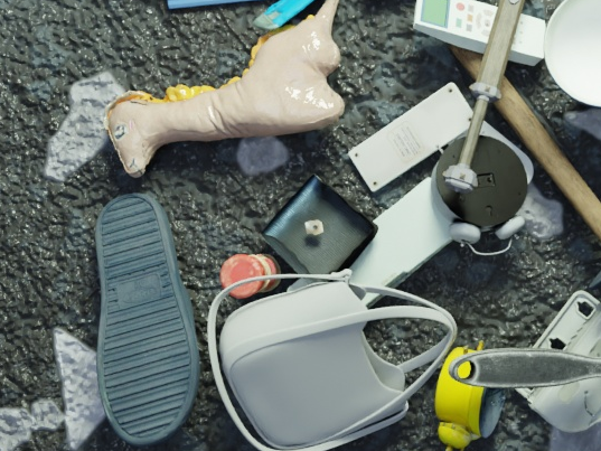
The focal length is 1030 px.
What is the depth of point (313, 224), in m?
1.039
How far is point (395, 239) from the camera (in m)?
1.028
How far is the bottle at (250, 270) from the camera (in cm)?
104.0
